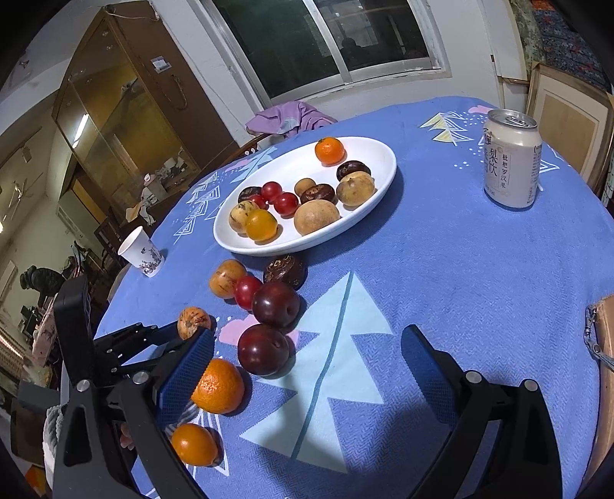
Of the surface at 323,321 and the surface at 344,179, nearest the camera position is the surface at 323,321.
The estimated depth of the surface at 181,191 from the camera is one hundred seven centimetres.
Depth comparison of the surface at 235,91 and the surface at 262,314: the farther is the surface at 235,91.
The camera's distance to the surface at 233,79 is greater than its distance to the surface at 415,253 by eighty-five centimetres.
